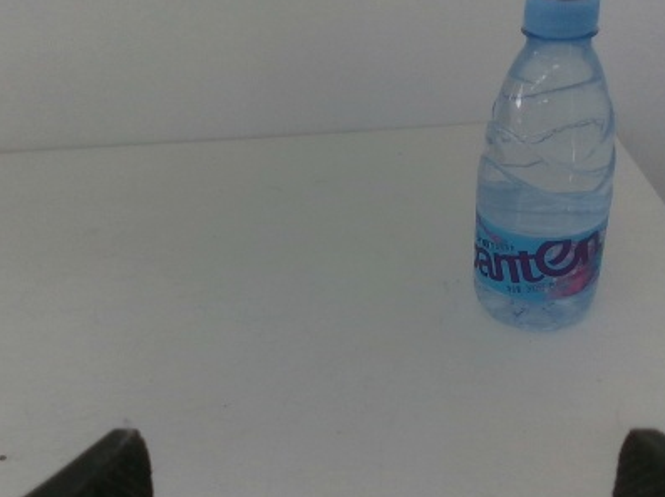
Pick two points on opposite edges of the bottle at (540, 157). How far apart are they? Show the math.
Real span ≈ 6.1 cm
Edges: (485, 152), (613, 164)
Apparent span = sqrt((613 - 485)^2 + (164 - 152)^2) = 129 px
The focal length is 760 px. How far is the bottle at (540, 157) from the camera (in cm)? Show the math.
Depth = focal length * real span / apparent span = 760 * 6.1 / 129 = 35.9 cm
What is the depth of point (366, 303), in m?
0.43
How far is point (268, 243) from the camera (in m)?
0.49
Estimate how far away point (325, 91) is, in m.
0.62
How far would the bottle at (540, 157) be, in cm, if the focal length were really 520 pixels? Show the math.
Depth = focal length * real span / apparent span = 520 * 6.1 / 129 = 24.6 cm
